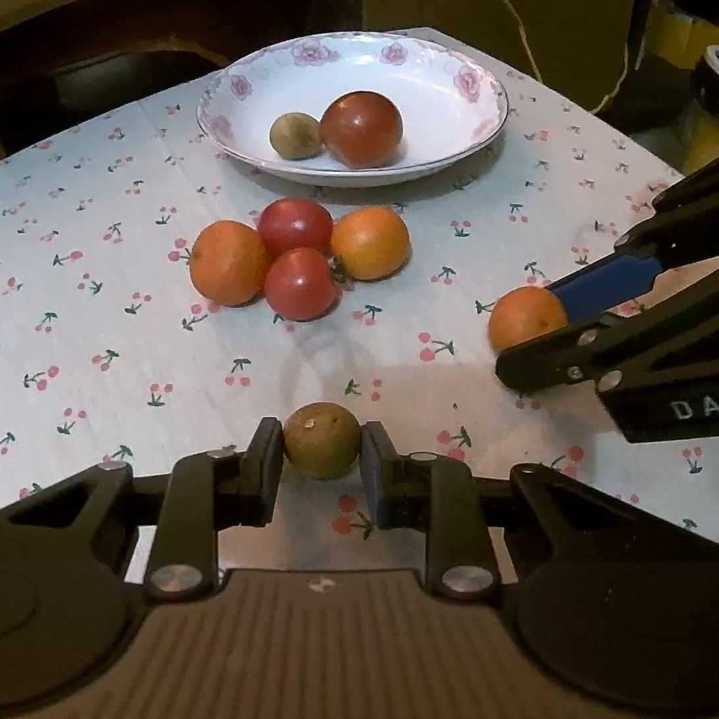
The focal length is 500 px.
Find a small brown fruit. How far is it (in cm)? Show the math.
Location: (295, 135)
Endpoints: (269, 140), (319, 132)
Apparent span = √((319 − 269)² + (140 − 132)²) = 51 px
Real span ≈ 2.7 cm
Depth = focal length × real span ÷ apparent span = 500 × 2.7 ÷ 51 = 26.5 cm
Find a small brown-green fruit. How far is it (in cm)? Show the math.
Location: (322, 440)
Endpoints: (322, 402), (322, 480)
Apparent span = 480 − 402 = 78 px
Real span ≈ 2.4 cm
Depth = focal length × real span ÷ apparent span = 500 × 2.4 ÷ 78 = 15.4 cm
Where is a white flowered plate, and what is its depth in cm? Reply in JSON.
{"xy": [450, 75], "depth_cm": 29.8}
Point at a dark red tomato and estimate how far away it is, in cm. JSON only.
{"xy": [361, 129], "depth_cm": 23.7}
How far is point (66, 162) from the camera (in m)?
0.307
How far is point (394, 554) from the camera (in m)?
0.145
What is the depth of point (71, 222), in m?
0.263
